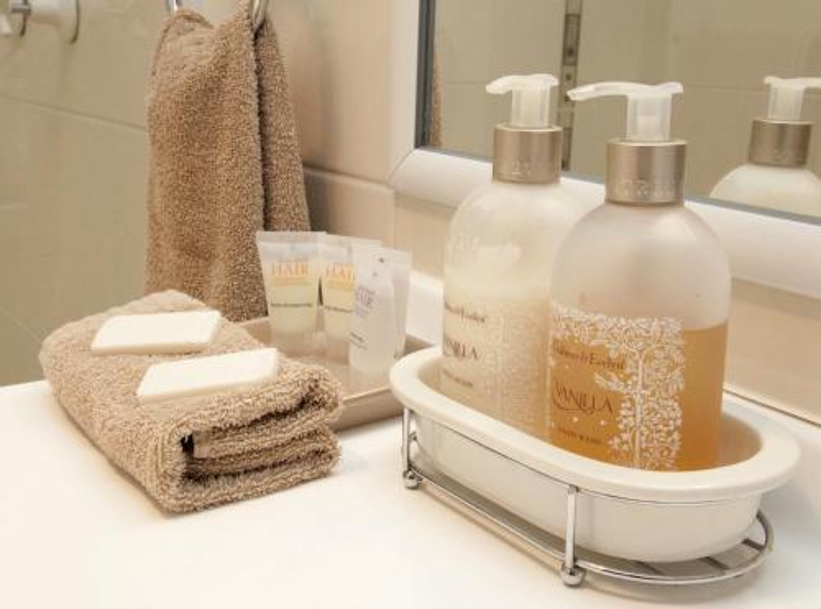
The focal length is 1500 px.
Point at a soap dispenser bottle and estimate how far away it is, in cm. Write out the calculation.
Location: (641, 306)
Edges: (637, 467), (641, 86)
Size in pixels = √((641 − 637)² + (467 − 86)²) = 381 px
Physical size ≈ 15.3 cm
Depth = focal length × physical size ÷ size in pixels = 1500 × 15.3 ÷ 381 = 60.2 cm
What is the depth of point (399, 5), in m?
0.874
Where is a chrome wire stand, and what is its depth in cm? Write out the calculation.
Location: (567, 545)
Edges: (403, 473), (754, 568)
Size in pixels = √((754 − 403)² + (568 − 473)²) = 364 px
Physical size ≈ 15.1 cm
Depth = focal length × physical size ÷ size in pixels = 1500 × 15.1 ÷ 364 = 62.2 cm
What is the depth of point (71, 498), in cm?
68.0
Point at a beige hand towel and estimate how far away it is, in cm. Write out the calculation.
Location: (219, 160)
Edges: (215, 307), (242, 2)
Size in pixels = √((242 − 215)² + (307 − 2)²) = 306 px
Physical size ≈ 18.8 cm
Depth = focal length × physical size ÷ size in pixels = 1500 × 18.8 ÷ 306 = 92.2 cm
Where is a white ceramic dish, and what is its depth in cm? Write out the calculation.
Location: (608, 486)
Edges: (417, 437), (756, 509)
Size in pixels = √((756 − 417)² + (509 − 437)²) = 347 px
Physical size ≈ 14.0 cm
Depth = focal length × physical size ÷ size in pixels = 1500 × 14.0 ÷ 347 = 60.5 cm
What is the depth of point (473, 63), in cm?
86.0
